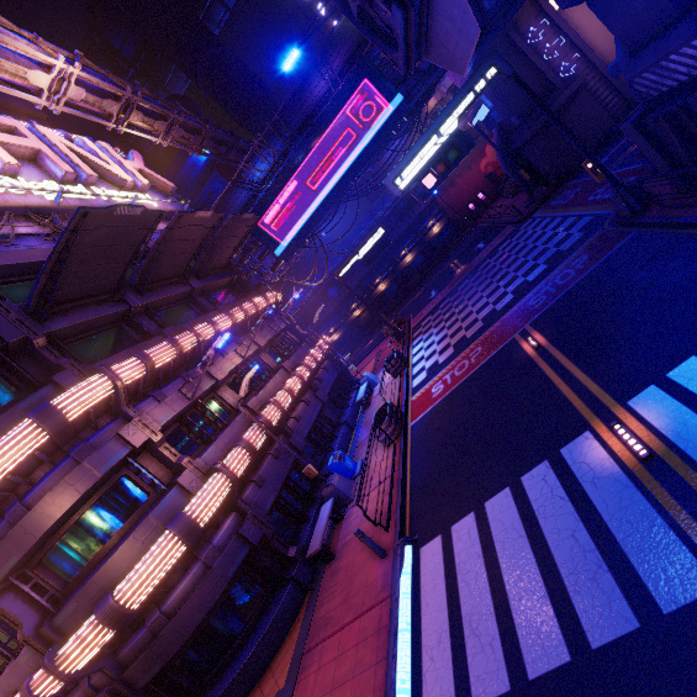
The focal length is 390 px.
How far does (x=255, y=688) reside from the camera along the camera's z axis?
10701 mm

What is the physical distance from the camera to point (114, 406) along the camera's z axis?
1213cm

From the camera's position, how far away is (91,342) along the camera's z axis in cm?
1464

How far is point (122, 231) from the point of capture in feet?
45.1

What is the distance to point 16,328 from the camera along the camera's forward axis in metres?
11.7

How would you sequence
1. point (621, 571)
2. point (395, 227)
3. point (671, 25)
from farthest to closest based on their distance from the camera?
point (395, 227) → point (671, 25) → point (621, 571)

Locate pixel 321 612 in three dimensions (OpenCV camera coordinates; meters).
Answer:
(-0.76, 7.37, 10.92)

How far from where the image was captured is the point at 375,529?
1190cm

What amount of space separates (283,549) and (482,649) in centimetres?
784

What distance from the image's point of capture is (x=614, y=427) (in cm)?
766

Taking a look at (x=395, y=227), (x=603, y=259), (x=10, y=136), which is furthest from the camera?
(x=395, y=227)

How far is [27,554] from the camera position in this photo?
33.4 feet

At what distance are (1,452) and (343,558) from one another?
31.7 ft

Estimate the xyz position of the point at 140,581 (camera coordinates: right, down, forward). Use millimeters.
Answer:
(-5324, 5958, 9967)

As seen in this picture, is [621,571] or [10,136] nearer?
[621,571]

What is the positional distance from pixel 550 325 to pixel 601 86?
21299 millimetres

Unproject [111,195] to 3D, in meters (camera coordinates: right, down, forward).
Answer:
(-11.24, -7.25, 18.73)

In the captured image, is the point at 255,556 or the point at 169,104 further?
the point at 169,104

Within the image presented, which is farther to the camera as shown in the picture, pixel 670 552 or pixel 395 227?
pixel 395 227

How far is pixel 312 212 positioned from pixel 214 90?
161 feet

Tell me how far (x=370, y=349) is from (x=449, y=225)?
2131cm

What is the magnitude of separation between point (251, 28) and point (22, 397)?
3456 inches

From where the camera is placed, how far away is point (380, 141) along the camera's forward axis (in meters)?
28.0
